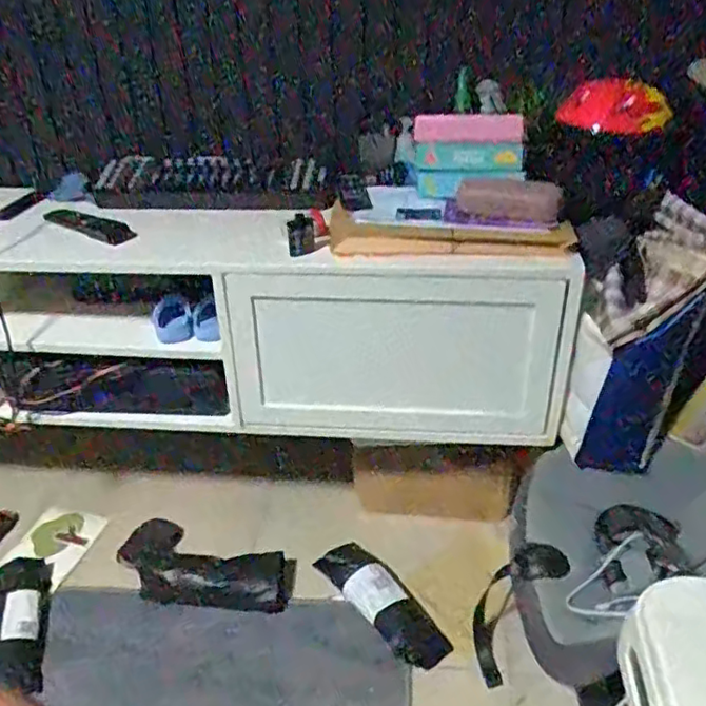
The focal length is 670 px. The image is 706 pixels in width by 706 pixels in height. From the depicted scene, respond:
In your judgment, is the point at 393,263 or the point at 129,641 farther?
the point at 129,641

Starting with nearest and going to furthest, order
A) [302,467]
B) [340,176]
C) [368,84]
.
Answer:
[368,84] < [340,176] < [302,467]

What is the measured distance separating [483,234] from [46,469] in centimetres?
109.9

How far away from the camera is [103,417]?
128.3 cm

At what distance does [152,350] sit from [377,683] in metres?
0.718

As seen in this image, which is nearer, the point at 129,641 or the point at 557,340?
the point at 557,340

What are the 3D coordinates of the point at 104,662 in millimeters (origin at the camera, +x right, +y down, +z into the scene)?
(-462, 576, 1242)

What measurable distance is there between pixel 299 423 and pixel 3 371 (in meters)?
0.561

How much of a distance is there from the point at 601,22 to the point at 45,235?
938mm

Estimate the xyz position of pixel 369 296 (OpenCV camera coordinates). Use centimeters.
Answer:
(2.7, -9.2, 109.3)

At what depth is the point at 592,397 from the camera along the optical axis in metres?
1.119

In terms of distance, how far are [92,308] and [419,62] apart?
72.6 cm

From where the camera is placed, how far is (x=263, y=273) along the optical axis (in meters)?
1.094

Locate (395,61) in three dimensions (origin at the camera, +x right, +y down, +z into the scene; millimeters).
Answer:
(67, -460, 1054)

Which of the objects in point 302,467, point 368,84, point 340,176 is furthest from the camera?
point 302,467

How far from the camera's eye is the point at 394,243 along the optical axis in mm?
1100

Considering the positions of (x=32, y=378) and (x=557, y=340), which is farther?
(x=32, y=378)

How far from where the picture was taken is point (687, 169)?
1075 mm

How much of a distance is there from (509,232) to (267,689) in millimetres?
911

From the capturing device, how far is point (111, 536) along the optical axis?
55.00 inches

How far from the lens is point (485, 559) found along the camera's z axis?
4.333 feet

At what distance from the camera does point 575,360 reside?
111.5 centimetres

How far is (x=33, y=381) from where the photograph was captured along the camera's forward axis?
49.33 inches
